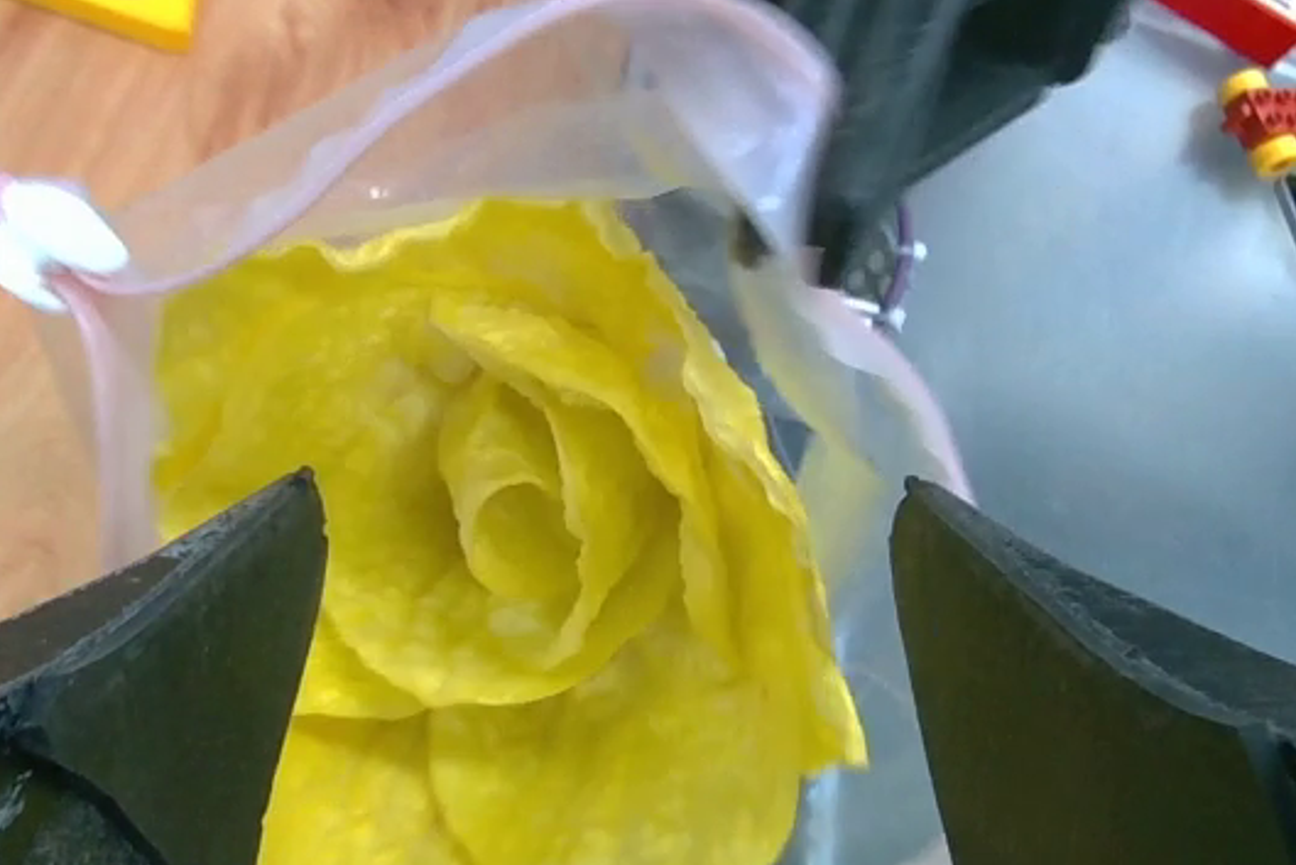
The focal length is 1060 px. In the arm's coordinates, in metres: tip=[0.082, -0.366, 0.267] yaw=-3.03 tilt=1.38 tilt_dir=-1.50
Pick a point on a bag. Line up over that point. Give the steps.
Bag: at (567, 398)
Going straight down, the gripper lands at: (426, 748)
Gap right in the picture ≈ -0.006 m (measured parallel to the ground, though from here the point appears right of the landing spot)
Gap up in the picture ≈ 0.015 m
Picture right, in the arm's axes = (cos(yaw), sin(yaw)) = (cos(-3.03), sin(-3.03)) = (-0.994, -0.111)
Picture up, in the arm's axes = (-sin(yaw), cos(yaw)) = (0.111, -0.994)
Move = gap right × picture right + gap up × picture up = -0.006 × (-0.994, -0.111) + 0.015 × (0.111, -0.994) = (0.008, -0.014) m
Goal = tip + move = (0.082, -0.366) + (0.008, -0.014) = (0.090, -0.380) m
Distance to move = √(0.008² + (-0.014)²) = 0.016 m
Lined up already (within 0.02 m)? 0.016 < 0.02, so yes
